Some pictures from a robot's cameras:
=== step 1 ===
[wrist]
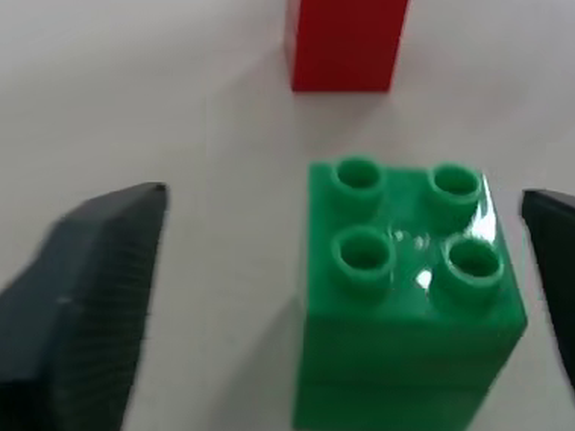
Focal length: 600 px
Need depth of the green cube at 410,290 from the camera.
88 mm
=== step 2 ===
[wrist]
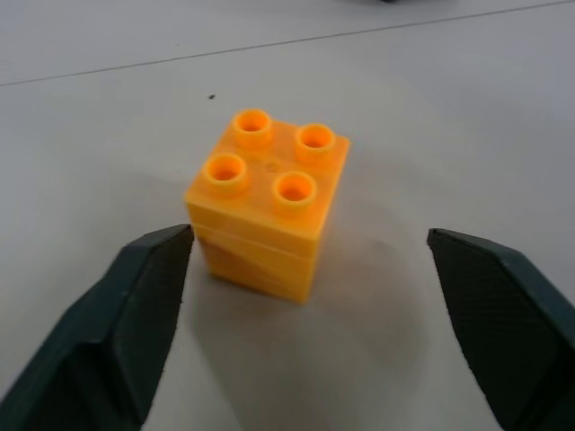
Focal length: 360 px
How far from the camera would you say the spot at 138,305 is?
64 mm
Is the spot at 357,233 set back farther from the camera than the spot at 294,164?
yes
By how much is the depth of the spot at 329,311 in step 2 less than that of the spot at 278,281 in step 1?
26 mm
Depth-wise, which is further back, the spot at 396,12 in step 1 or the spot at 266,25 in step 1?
the spot at 266,25 in step 1
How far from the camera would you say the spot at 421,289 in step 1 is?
88 mm
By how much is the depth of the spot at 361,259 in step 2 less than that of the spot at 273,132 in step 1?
56 mm
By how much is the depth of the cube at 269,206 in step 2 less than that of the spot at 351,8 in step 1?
77 mm
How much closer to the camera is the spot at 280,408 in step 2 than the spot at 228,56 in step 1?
102 mm
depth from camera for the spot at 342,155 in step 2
94 mm
